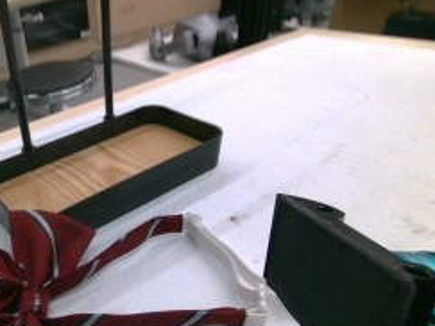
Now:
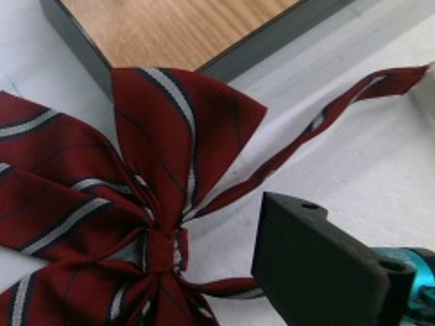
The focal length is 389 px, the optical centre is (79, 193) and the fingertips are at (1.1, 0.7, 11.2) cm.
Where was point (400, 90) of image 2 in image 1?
[176, 229]
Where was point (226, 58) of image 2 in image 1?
[75, 210]
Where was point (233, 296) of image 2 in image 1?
out of view
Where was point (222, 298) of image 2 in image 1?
out of view
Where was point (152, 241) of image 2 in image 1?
[24, 296]
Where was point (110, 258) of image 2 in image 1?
out of view
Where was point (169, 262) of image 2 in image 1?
[32, 305]
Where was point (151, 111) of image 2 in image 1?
[29, 231]
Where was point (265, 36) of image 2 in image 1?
[99, 202]
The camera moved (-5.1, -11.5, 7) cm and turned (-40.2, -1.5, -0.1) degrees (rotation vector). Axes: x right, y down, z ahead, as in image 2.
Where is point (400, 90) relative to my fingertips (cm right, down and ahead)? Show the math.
In image 1: (176, 229)
Lens distortion: small
Without the rotation = (176, 229) rotated by (40.2, 1.5, 0.1) degrees = (210, -79)
Disparity in x = 210 - 400 = -190 px
Pixels from centre = 210 - 79 = 131 px
Depth = (focal length * move right - pixels from centre * move ahead) / disparity = (389 * (-5.1) - 131 * 7) / (-190) = (-1983.9 - 917) / (-190) = -2900.9 / (-190) = 15.3 cm
Right of the camera ≈ 12.8 cm
Down from the camera ≈ -4.1 cm
From the fingertips = (right, down, depth) - fingertips = (12.8, -4.1, 15.3) - (1.1, 0.7, 11.2) = (11.7, -4.8, 4.1) cm
Would the fingertips close on that exact spot? no
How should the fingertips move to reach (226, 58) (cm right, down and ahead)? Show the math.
In image 1: (75, 210)
Lens distortion: small
Without the rotation = (75, 210) rotated by (40.2, 1.5, 0.1) degrees = (86, -108)
Disparity in y = -108 - 58 = -166 px
Pixels from centre = -108 - 193 = -301 px
Depth = (focal length * move down - pixels from centre * move ahead) / disparity = (389 * (-11.5) - (-301) * 7) / (-166) = (-4473.5 - (-2107)) / (-166) = -2366.5 / (-166) = 14.3 cm
Right of the camera = (x - centre x) * depth / focal length = (226 - 79) * 14.3 / 389 = 5.4 cm
Down from the camera = (y - centre y) * depth / focal length = (58 - 193) * 14.3 / 389 = -5.0 cm
From the fingertips = (right, down, depth) - fingertips = (5.4, -5.0, 14.3) - (1.1, 0.7, 11.2) = (4.3, -5.7, 3.1) cm
Would the fingertips close on that exact spot? no
